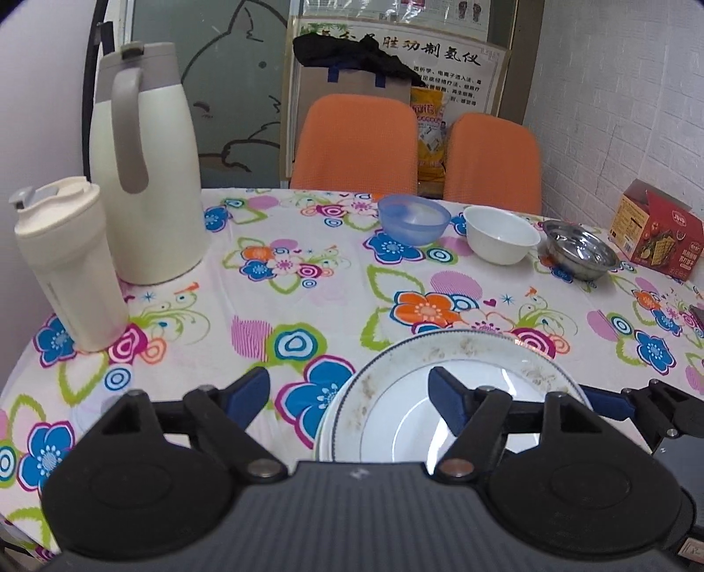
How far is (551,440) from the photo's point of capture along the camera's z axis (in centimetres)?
6.5

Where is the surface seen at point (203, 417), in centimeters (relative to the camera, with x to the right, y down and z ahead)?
(-4.2, 3.3, 7.5)

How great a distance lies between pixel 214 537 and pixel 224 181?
5.441 feet

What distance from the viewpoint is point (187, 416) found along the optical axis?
0.080 metres

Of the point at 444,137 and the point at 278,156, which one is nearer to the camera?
the point at 444,137

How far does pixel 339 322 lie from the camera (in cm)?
30.5

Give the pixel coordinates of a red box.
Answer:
[654,238]

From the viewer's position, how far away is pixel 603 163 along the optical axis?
79.8 centimetres

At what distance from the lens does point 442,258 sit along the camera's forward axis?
419mm

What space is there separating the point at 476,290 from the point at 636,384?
0.231 metres

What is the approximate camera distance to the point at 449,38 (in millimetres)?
1042

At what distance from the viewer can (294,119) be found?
1169mm

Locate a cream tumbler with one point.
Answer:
[66, 263]

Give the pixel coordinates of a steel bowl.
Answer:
[580,252]

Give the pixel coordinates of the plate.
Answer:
(395, 423)

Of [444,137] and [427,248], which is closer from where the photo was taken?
[427,248]

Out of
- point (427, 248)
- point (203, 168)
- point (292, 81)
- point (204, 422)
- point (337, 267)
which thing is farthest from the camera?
point (203, 168)

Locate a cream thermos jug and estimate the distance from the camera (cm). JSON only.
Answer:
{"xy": [144, 176], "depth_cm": 22.2}

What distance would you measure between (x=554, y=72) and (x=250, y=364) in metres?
1.491

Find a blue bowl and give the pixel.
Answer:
(413, 220)

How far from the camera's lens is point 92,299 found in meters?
0.206

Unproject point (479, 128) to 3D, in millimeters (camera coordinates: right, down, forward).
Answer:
(375, -530, 918)

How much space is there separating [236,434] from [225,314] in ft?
0.802
